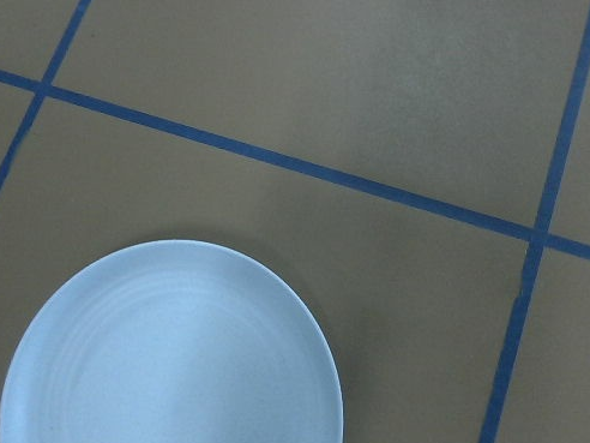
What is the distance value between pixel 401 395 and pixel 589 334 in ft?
0.439

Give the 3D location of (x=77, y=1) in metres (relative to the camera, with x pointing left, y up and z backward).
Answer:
(0.186, 0.188, -0.461)

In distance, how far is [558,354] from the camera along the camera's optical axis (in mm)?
384

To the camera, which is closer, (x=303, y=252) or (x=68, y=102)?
(x=303, y=252)

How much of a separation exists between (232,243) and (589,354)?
257mm

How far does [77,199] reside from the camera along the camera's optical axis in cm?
42.5

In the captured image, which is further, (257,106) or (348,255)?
(257,106)

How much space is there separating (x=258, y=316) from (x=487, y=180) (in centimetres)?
19.3

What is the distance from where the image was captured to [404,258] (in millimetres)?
402

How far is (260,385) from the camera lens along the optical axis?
387 millimetres

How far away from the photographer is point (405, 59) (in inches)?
16.98

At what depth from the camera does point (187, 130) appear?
431 millimetres

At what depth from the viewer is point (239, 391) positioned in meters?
0.388

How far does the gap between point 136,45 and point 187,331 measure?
0.237 m

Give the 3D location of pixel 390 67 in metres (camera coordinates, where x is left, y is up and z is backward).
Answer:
(-0.074, 0.120, -0.431)

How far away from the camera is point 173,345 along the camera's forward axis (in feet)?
1.297

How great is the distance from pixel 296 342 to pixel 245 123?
17.1cm

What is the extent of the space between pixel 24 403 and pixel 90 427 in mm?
49

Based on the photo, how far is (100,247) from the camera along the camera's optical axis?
1.367 feet

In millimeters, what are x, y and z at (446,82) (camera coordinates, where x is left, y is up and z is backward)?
(-116, 107, -426)
